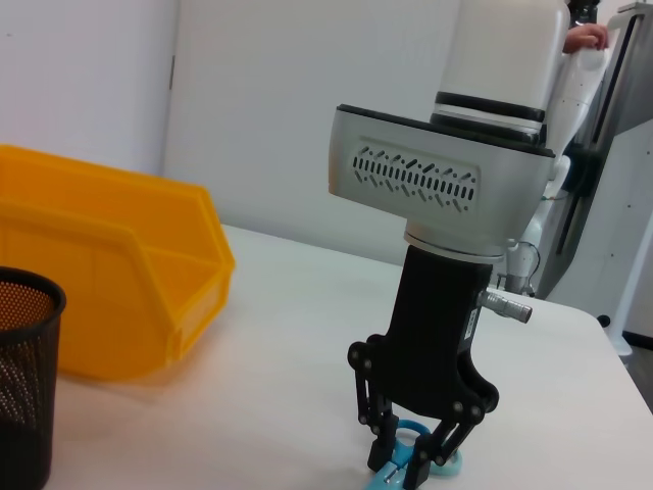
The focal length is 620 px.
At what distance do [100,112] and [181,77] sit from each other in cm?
16.8

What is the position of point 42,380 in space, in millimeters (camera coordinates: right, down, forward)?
(-136, 65, 307)

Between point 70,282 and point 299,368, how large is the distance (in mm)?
190

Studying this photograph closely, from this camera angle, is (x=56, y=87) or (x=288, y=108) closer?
(x=56, y=87)

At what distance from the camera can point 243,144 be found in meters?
0.82

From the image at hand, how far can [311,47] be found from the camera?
0.77 m

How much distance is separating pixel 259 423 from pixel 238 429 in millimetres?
17

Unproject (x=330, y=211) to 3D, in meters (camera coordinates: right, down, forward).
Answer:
(0.013, -0.048, 0.823)

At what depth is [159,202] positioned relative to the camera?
0.51m

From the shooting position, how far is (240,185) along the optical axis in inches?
32.88

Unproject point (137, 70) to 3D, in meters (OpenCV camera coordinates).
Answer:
(-0.210, -0.203, 0.719)

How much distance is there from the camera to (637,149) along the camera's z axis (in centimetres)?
180.6

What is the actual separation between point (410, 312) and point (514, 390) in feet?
0.85

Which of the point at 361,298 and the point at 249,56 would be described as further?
the point at 249,56

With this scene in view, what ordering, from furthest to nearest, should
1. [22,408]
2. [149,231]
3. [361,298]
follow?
[361,298] → [149,231] → [22,408]

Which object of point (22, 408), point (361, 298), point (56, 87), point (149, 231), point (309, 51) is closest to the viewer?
point (22, 408)

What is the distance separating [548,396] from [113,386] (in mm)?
354

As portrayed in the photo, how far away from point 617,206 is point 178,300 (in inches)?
65.91

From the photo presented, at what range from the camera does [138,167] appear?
30.92 inches

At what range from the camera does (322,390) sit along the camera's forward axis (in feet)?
1.56

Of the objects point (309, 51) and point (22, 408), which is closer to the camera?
point (22, 408)

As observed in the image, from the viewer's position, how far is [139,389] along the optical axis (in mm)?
435

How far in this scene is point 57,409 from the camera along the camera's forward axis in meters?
0.40
